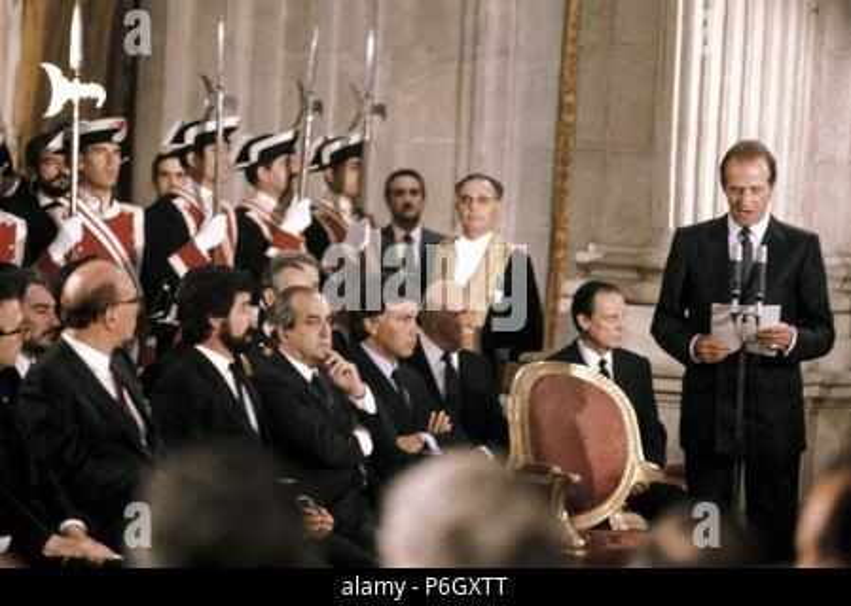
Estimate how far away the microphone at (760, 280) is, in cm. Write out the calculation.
Edge pixels: (761, 245), (759, 315)
Actual size parallel to the image plane: about 20.9 cm
Size in pixels = sqrt((761 - 759)^2 + (315 - 245)^2) = 70 px
Focal length: about 5020 px
Distance from the camera = focal length * actual size / size in pixels = 5020 * 20.9 / 70 = 1498.8 cm
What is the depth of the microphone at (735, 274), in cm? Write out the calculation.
Edge pixels: (737, 243), (735, 314)
Actual size parallel to the image plane: about 21.1 cm
Size in pixels = sqrt((737 - 735)^2 + (314 - 243)^2) = 71 px
Distance from the camera = focal length * actual size / size in pixels = 5020 * 21.1 / 71 = 1491.9 cm
